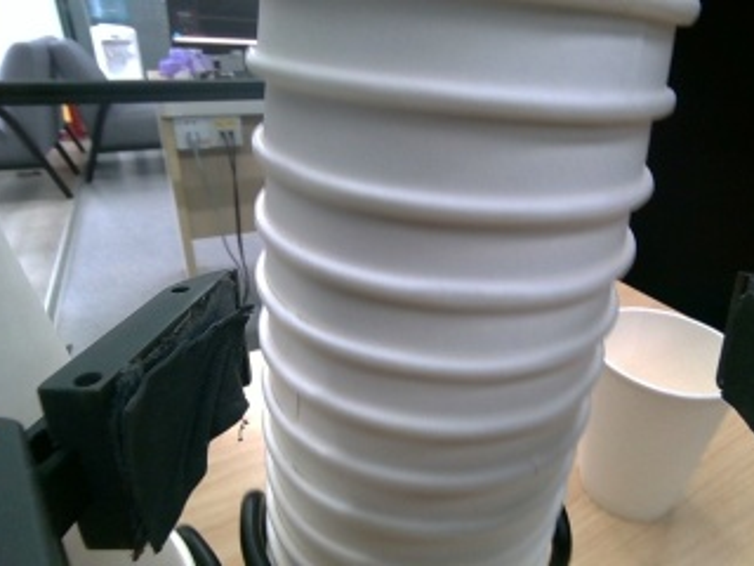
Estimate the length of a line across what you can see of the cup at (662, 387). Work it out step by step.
True span ~ 12.8 cm
Opposite edges: (628, 517), (681, 316)
Span in the image = sqrt((681 - 628)**2 + (517 - 316)**2) = 208 px
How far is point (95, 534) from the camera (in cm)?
6.6
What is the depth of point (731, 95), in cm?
114.3
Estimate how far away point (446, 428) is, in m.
0.099
